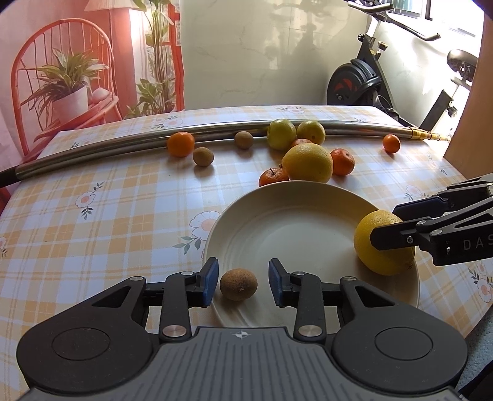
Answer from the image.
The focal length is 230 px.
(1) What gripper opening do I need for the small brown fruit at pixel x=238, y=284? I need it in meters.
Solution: 0.028
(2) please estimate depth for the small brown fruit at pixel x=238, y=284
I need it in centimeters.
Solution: 15.6
